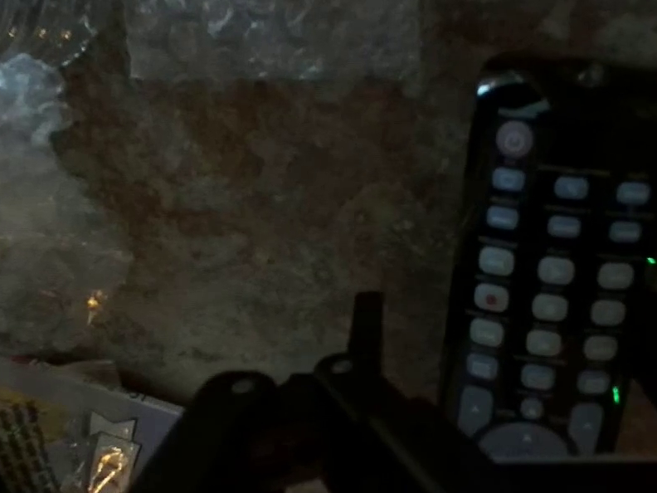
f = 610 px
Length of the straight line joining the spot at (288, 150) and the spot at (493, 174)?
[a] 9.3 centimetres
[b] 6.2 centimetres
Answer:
[b] 6.2 centimetres
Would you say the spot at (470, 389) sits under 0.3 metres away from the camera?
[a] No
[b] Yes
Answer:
[b] Yes
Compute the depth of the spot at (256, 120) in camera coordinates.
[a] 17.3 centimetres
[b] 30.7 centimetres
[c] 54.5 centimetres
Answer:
[a] 17.3 centimetres
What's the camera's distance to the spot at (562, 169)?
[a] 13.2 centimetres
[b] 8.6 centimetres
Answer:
[a] 13.2 centimetres
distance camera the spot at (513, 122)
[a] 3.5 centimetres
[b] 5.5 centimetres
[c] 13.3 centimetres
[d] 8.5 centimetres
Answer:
[c] 13.3 centimetres
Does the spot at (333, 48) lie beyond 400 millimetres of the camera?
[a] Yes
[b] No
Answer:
[b] No
